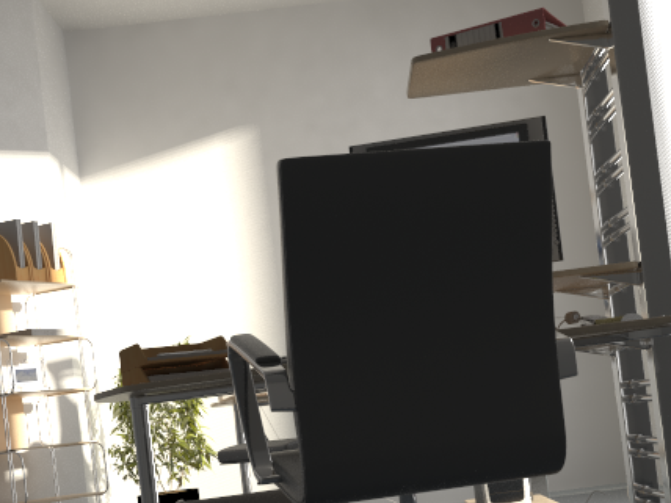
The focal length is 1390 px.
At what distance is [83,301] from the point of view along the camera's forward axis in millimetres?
7712

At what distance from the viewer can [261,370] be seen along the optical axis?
2429mm

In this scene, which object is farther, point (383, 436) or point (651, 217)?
point (651, 217)

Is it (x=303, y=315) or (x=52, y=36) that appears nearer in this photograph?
(x=303, y=315)

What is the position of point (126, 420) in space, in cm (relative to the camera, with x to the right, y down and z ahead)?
(-110, 90, 734)

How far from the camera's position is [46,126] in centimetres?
733

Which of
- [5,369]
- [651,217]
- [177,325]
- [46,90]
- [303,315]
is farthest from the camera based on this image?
[177,325]

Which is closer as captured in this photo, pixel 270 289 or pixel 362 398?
pixel 362 398

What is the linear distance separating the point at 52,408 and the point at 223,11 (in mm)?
2576

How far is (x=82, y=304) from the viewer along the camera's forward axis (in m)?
7.66

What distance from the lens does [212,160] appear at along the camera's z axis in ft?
26.6

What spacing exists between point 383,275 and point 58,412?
489cm

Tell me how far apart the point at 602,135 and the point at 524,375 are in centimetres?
150

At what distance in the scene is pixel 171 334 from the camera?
7986 millimetres

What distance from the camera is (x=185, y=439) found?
24.5ft

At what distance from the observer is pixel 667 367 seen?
3.27 meters

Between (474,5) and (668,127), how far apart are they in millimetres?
1820

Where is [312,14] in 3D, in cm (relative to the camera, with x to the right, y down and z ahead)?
(-13, -136, 818)

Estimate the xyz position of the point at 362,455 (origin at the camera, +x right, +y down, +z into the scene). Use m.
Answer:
(0.05, 0.35, 2.39)

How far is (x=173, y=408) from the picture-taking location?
7538 millimetres

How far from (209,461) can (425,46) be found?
270cm

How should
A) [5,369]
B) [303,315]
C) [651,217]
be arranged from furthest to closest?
[5,369] > [651,217] > [303,315]

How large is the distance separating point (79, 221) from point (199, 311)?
84 centimetres
